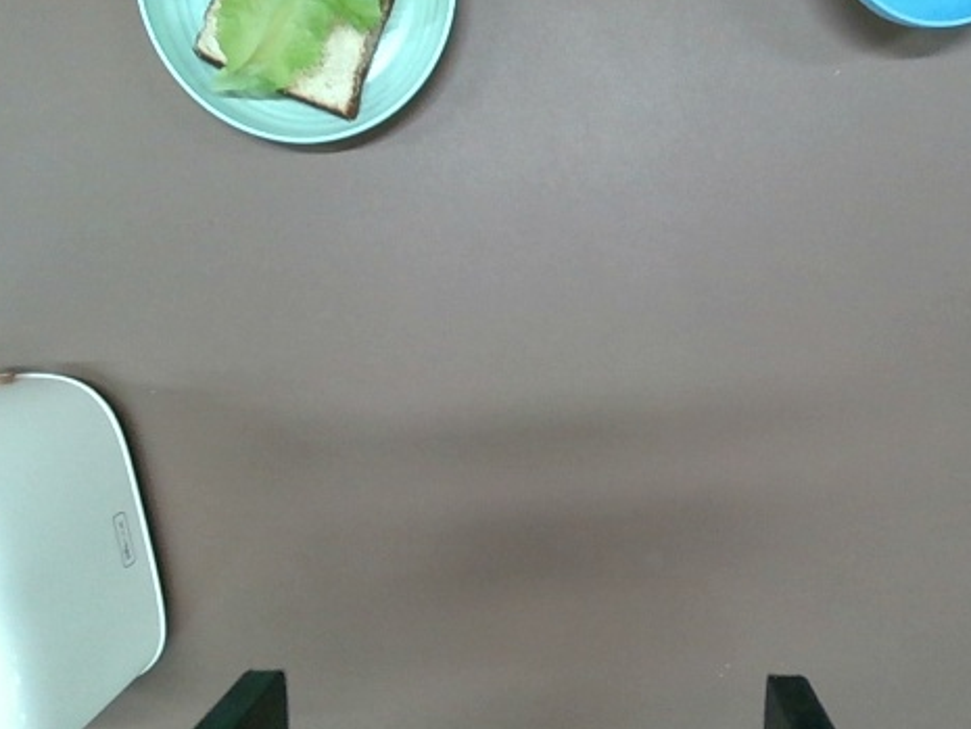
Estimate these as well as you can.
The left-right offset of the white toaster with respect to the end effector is 29.5 cm left.
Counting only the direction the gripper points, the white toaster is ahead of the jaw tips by 27.7 cm.
